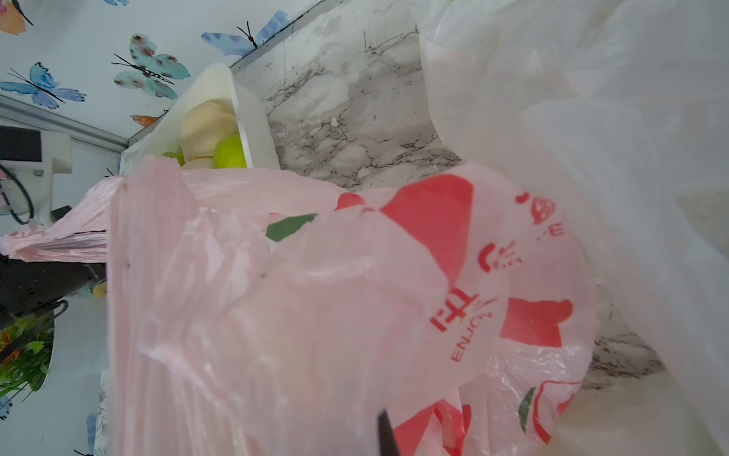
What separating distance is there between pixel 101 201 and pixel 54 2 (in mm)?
360

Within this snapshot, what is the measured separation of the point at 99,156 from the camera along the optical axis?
63.7 centimetres

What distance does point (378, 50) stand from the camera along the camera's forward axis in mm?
319

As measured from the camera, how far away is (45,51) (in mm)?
431

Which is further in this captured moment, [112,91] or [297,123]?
[112,91]

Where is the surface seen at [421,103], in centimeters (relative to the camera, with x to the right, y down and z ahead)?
(5.4, -11.2, 28.5)

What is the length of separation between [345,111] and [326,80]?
5.2cm

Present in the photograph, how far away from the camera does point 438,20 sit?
0.196m

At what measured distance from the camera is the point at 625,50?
0.419 feet

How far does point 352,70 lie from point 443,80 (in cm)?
15.7

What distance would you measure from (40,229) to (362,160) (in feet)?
0.927

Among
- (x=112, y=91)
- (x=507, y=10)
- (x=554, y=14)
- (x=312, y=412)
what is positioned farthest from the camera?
(x=112, y=91)

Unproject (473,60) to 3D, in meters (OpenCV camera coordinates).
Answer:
(0.071, -0.102, 0.197)

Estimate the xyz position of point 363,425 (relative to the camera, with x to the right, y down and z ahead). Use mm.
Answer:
(0, 44, 70)

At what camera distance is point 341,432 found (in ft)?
0.223

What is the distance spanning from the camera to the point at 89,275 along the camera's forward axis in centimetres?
24.0

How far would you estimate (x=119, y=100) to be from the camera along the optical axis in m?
0.548

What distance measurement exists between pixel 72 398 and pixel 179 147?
0.544 metres

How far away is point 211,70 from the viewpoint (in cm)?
34.3

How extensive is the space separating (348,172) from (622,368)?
0.258 metres

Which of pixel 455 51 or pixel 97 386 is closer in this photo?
pixel 455 51

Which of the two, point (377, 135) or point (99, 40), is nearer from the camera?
point (377, 135)

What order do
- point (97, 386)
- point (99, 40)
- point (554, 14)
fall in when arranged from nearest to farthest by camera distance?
point (554, 14) < point (99, 40) < point (97, 386)
